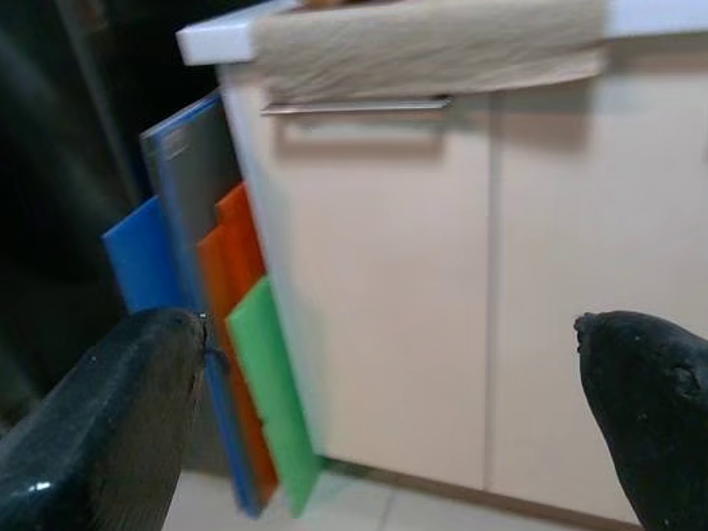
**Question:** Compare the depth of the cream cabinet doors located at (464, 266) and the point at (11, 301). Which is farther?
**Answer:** The point at (11, 301).

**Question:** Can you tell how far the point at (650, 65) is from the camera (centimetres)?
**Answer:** 44.9 centimetres.

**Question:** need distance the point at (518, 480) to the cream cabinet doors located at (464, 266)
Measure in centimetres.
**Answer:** 35.8 centimetres.

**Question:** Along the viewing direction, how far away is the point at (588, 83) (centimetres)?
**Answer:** 47.0 centimetres.

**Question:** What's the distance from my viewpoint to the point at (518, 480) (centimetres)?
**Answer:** 77.9 centimetres.

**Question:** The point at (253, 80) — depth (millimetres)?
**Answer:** 573 millimetres.

